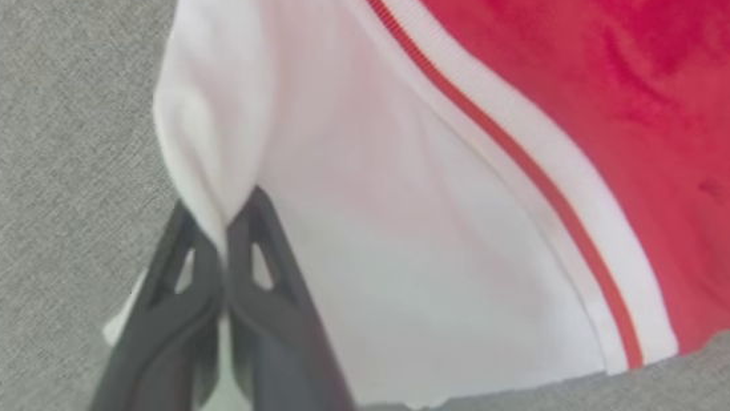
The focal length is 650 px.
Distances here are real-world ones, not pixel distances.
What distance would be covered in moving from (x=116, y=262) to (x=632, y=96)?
5.84 inches

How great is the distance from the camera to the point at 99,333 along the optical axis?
0.195 m

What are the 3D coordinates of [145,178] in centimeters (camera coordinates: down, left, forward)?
(-0.8, 6.6, 18.9)

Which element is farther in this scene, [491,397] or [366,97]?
[491,397]

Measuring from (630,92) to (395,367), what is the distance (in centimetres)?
8.7

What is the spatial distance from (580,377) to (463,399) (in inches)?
1.20

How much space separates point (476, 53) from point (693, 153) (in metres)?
0.056

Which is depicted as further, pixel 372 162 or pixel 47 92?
pixel 47 92

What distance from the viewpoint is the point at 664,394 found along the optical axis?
0.183 meters

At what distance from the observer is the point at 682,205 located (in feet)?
0.561

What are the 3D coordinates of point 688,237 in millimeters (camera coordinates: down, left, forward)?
(7, -77, 172)

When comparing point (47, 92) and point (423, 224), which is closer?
point (423, 224)

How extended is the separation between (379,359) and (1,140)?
13.8 cm

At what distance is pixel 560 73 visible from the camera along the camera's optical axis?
0.168 meters

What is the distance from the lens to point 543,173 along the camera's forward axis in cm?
16.7

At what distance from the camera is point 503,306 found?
6.60 inches

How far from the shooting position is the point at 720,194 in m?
0.170

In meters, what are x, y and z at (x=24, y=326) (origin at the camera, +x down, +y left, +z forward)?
(0.039, 0.109, 0.198)

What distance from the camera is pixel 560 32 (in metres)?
0.168

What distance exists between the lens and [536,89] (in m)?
0.167

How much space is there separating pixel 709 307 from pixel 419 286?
2.87 inches
